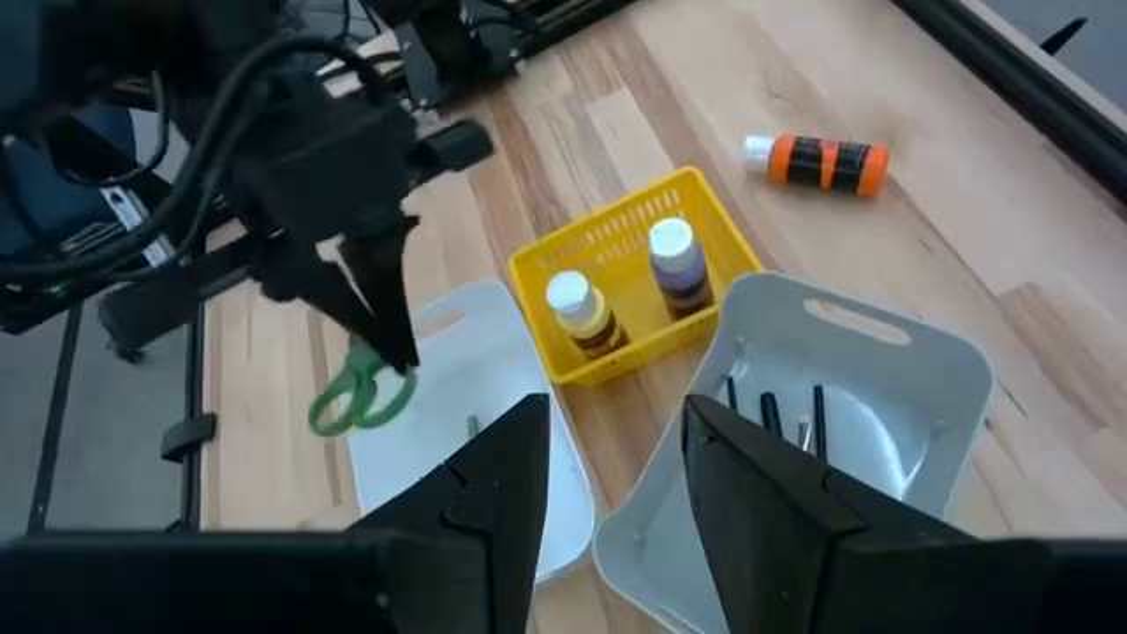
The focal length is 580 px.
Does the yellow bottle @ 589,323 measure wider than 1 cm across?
yes
